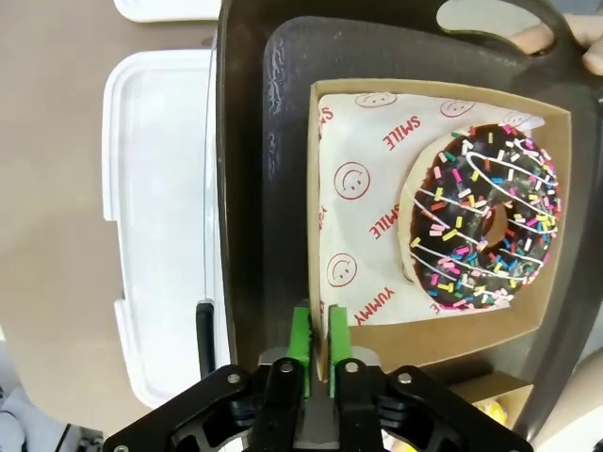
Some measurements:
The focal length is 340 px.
Is pixel (350, 398) less than 10cm away from where the picture was taken?
yes

Is pixel (174, 356) less than 20cm away from where the picture was taken?
no

Is pixel (138, 374) less than 20cm away from where the picture was taken?
no

Is pixel (101, 230) less than 20cm away from where the picture was taken?
no

Is pixel (169, 348) less than 20cm away from where the picture was taken?
no

Is pixel (36, 312) less than 30cm away from where the picture was taken?
no

